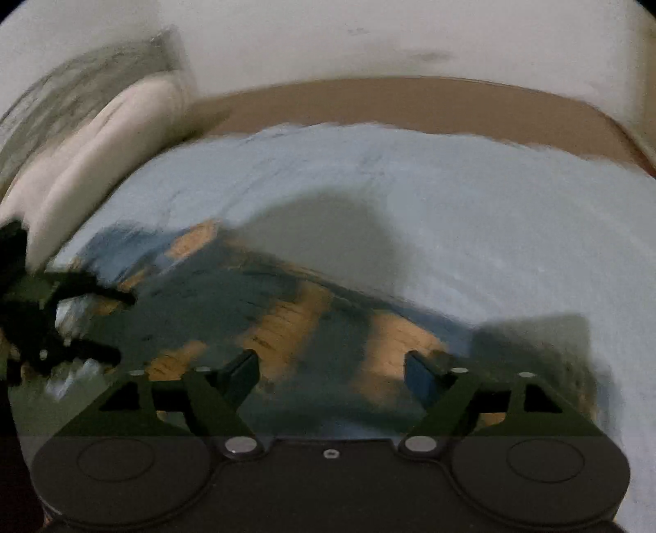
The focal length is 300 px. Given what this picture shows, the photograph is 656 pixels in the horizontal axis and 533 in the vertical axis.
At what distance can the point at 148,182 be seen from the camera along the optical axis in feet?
1.90

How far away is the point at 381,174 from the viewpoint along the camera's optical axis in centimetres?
34.3

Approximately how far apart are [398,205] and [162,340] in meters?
0.26

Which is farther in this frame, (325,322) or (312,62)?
(312,62)

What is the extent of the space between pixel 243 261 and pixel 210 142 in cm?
56.0

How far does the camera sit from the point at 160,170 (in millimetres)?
606

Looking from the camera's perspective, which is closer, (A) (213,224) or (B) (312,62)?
(A) (213,224)

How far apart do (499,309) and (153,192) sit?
0.61 meters

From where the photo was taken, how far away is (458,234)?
0.26 metres

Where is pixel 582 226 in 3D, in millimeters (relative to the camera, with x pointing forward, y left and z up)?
(232, -254, 57)

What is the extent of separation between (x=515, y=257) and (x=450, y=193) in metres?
0.10

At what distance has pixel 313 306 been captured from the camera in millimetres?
241

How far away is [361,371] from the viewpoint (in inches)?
7.76

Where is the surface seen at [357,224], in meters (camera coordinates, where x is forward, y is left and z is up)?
(0.296, -0.025, 0.056)

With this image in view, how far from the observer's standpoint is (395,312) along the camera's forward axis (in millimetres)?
226

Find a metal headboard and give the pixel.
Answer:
[82, 74]

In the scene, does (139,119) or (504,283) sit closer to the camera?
(504,283)

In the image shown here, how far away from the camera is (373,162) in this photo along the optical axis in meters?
0.37

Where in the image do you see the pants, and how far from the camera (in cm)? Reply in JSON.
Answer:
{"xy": [254, 312], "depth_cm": 25.1}

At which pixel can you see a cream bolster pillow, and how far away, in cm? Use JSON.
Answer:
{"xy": [103, 135], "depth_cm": 58.4}
